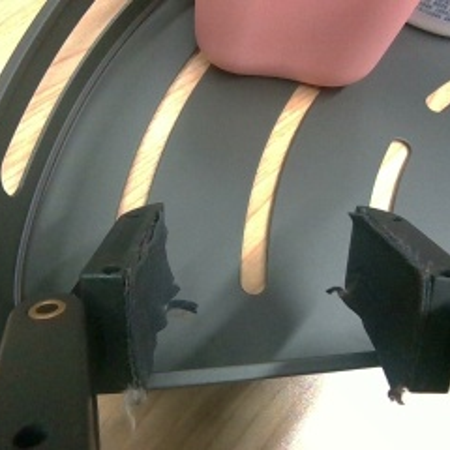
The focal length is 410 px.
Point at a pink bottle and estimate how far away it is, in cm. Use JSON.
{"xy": [308, 42], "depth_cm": 13.0}
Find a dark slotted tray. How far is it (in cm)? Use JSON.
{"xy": [21, 239], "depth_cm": 11.9}
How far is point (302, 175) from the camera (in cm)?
14.0
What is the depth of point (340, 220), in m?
0.136
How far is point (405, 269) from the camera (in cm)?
7.4
